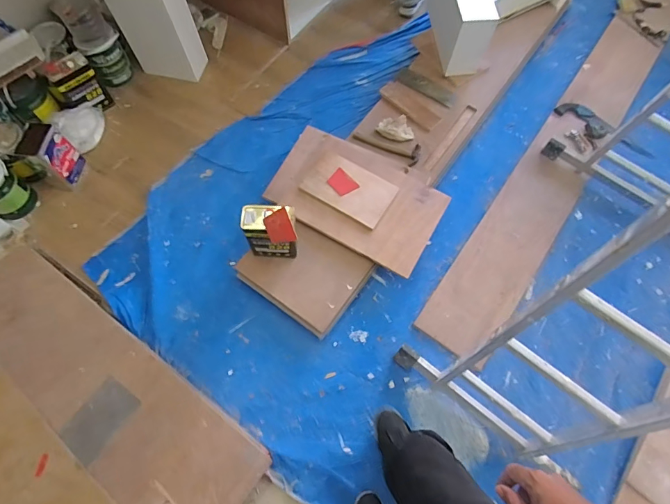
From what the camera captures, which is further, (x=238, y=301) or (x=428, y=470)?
(x=238, y=301)

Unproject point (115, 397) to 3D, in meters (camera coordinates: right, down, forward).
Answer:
(-0.703, 0.466, 1.306)

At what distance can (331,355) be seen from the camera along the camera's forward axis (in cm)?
145.3

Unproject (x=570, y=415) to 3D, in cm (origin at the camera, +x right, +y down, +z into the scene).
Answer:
(79.5, 55.2, 137.7)

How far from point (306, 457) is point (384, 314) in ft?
1.805

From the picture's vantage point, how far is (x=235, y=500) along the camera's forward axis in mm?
1223

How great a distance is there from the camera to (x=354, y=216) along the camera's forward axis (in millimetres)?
1517

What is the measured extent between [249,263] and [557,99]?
64.53 inches

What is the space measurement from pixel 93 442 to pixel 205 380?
14.30 inches

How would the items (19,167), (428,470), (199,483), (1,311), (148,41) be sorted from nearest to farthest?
(428,470), (199,483), (1,311), (19,167), (148,41)

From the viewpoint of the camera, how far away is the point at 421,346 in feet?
4.826

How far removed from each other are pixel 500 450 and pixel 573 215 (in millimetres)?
979

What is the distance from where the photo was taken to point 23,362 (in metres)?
1.345

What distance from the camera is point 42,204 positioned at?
1657 millimetres

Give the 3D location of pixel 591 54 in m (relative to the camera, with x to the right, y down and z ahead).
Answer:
(1.256, -0.967, 2.005)

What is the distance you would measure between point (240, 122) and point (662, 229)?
63.71 inches

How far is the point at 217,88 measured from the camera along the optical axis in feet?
6.270

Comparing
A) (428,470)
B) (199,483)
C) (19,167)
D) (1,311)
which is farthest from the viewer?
(19,167)

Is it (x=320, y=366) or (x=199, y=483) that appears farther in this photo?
(x=320, y=366)

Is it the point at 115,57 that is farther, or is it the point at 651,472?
the point at 115,57

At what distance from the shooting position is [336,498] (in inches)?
51.23

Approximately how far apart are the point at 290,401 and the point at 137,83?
1.587m

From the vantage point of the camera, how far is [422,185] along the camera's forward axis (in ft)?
5.320
